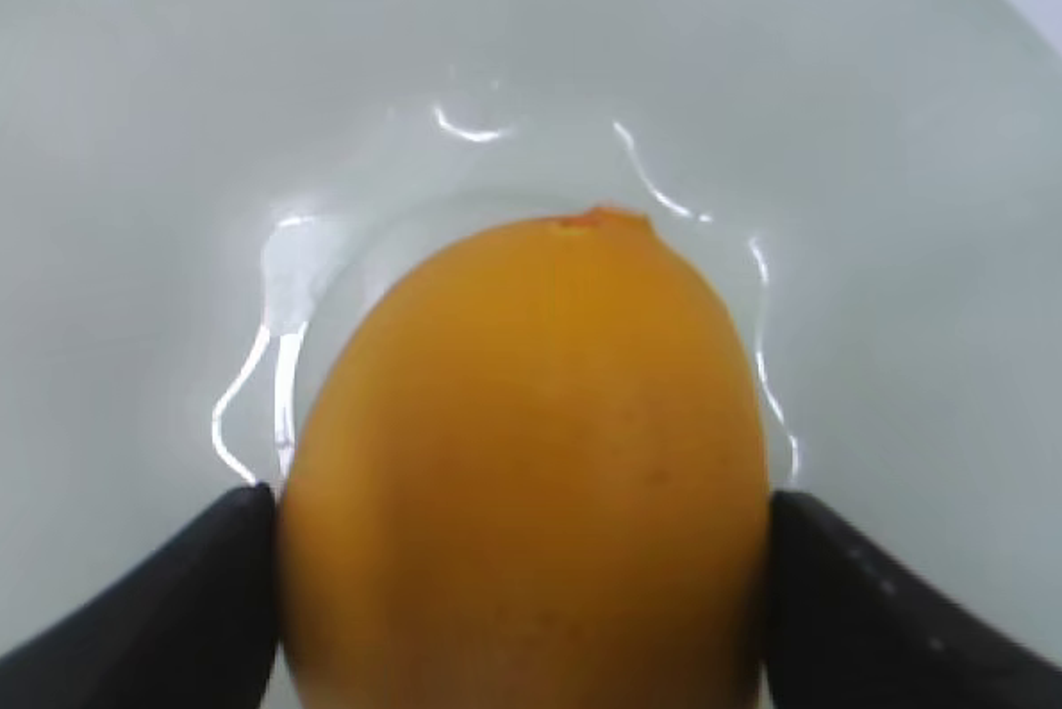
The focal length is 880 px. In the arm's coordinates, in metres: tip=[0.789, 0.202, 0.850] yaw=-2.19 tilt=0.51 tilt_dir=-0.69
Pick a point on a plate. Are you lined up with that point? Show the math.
Plate: pixel (186, 116)
Spot straight below the gripper: (518, 578)
Offset right in the picture ≈ -0.057 m
Offset up in the picture ≈ 0.075 m
Picture right, in the arm's axes = (cos(yaw), sin(yaw)) = (cos(-2.19), sin(-2.19)) = (-0.580, -0.814)
Picture up, in the arm's axes = (-sin(yaw), cos(yaw)) = (0.814, -0.580)
Move = offset right * picture right + offset up * picture up = -0.057 * (-0.580, -0.814) + 0.075 * (0.814, -0.580) = (0.094, 0.003) m
New position = tip + move = (0.789, 0.202) + (0.094, 0.003) = (0.883, 0.205) m
Length of the move = sqrt(0.094^2 + 0.003^2) = 0.094 m
Lined up (within 0.02 m)? 0.094 >= 0.02, so no
